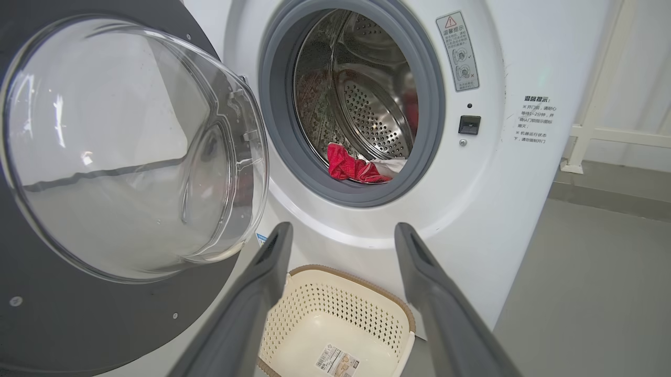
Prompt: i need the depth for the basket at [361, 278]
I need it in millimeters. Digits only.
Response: 563

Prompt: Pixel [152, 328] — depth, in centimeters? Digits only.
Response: 30.4

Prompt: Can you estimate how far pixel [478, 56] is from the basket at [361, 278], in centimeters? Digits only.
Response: 44.1

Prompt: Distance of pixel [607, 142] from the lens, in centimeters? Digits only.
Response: 101.6

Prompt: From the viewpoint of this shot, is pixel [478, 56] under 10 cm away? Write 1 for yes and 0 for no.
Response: 0

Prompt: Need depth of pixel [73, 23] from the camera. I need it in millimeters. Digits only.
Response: 219

